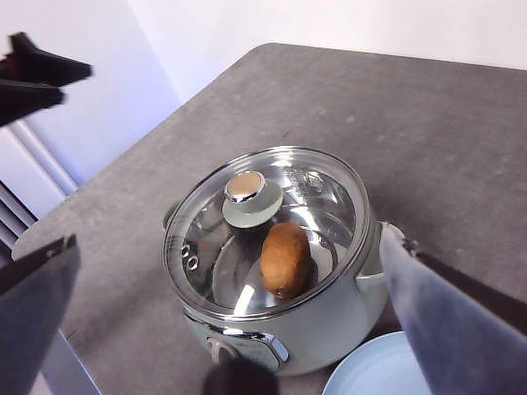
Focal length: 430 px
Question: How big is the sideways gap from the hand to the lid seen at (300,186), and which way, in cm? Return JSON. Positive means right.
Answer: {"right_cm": 8.6}

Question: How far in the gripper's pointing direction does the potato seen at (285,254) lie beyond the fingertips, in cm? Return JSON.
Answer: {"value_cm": 29.4}

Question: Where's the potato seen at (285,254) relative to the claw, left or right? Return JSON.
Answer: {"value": "right"}

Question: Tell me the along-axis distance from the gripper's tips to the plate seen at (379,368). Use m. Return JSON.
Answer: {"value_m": 0.228}

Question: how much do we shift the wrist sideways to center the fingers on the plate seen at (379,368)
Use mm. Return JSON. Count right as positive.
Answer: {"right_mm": 150}

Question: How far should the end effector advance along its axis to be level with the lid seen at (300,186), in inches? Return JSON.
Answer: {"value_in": 15.5}

